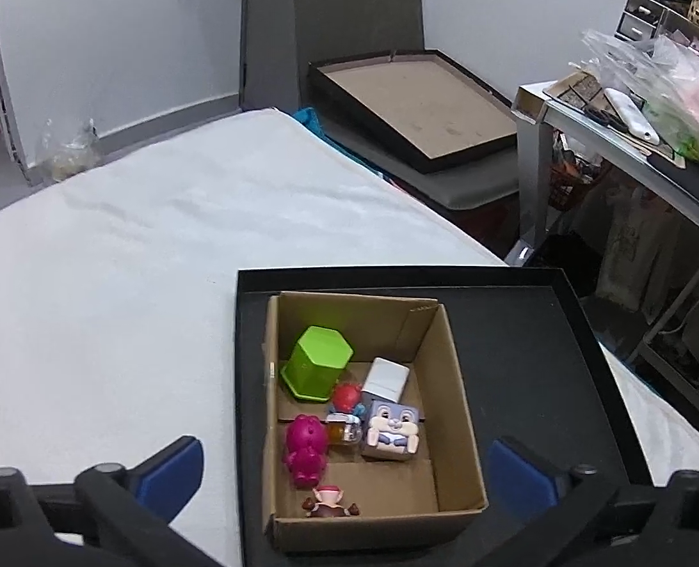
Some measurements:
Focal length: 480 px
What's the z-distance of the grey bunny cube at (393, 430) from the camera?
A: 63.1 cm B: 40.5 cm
B
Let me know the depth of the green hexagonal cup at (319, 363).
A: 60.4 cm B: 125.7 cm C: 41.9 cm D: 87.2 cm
C
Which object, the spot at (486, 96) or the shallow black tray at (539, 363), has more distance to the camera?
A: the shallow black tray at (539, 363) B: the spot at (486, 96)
B
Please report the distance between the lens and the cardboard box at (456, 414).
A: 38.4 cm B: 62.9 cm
A
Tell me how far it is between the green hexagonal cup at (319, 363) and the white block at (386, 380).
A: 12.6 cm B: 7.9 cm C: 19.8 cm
B
